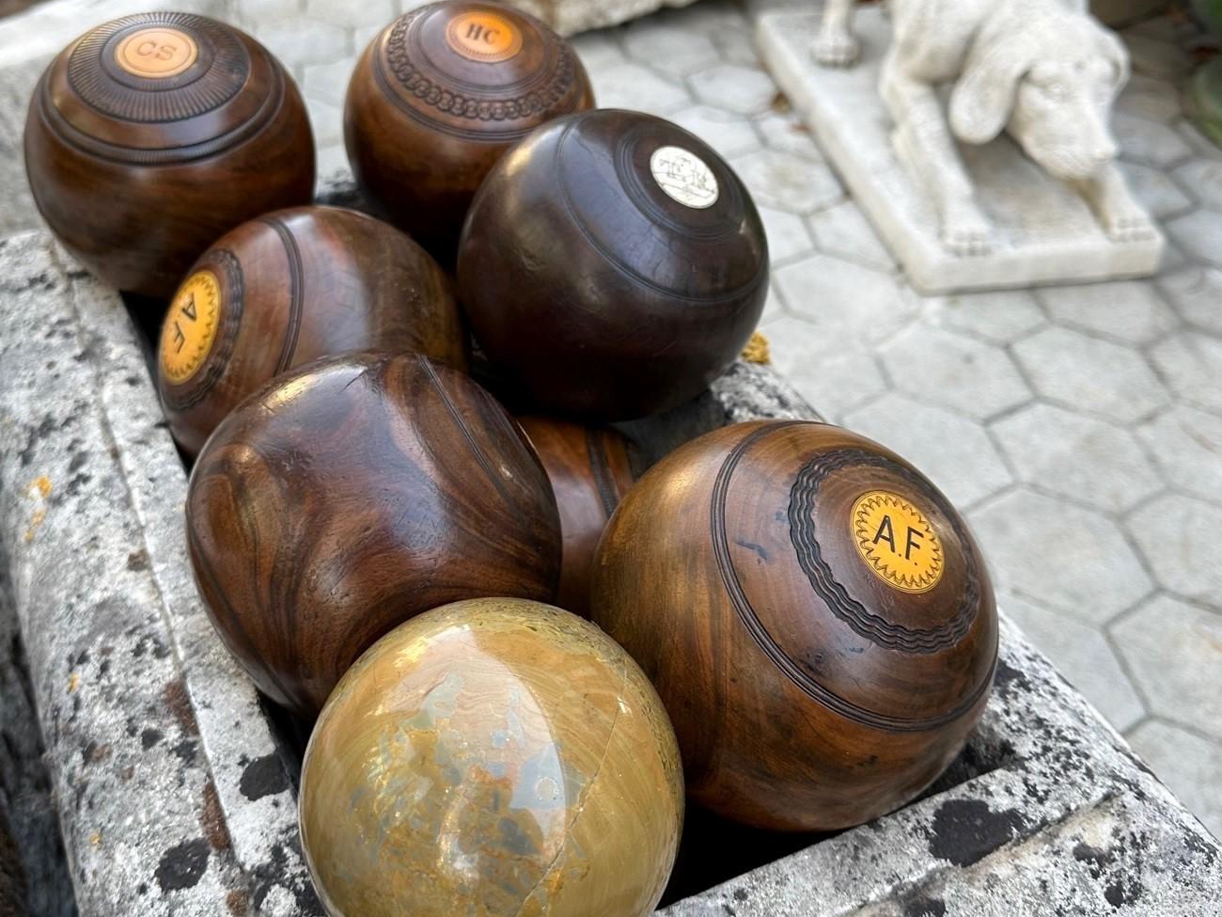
* **the dark brown wooden bowl seen at x=802, y=619 breadth (centimeters):** 13
* **the yellow stone sphere seen at x=491, y=800 depth (centimeters):** 49
* **camera-to-dog statue base seen at x=908, y=207 distance (centimeters):** 116
